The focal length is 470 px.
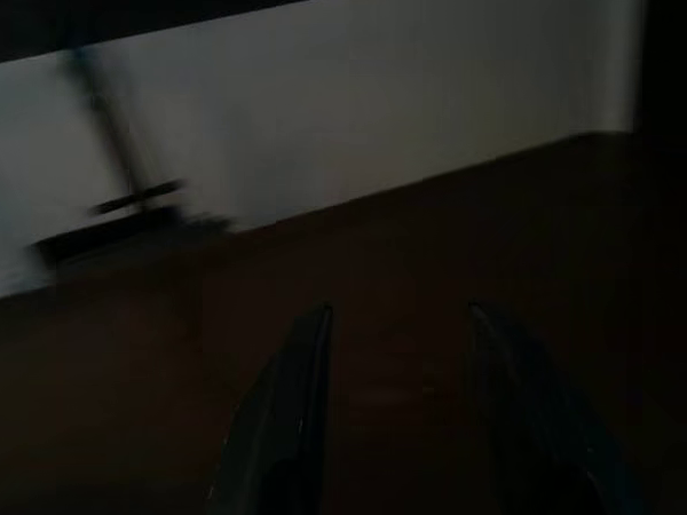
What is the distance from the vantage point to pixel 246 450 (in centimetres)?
7.1

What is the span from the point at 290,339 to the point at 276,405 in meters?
0.02

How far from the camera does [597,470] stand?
6.5 centimetres

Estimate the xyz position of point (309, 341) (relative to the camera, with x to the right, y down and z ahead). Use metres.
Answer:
(-0.006, 0.016, 0.088)

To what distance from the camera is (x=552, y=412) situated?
2.89 inches

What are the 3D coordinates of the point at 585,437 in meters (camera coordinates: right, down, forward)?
(0.037, 0.027, 0.070)

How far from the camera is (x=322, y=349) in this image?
9.0 centimetres

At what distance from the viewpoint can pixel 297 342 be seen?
0.09 metres

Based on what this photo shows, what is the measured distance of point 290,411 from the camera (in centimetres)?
7.3

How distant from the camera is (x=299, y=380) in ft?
0.26

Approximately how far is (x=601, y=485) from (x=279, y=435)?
1.79 inches

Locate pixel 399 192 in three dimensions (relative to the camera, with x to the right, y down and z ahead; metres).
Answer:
(0.080, -0.093, 0.665)

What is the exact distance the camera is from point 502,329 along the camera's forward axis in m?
0.09

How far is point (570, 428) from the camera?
71 millimetres

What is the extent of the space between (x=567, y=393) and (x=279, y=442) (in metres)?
0.05
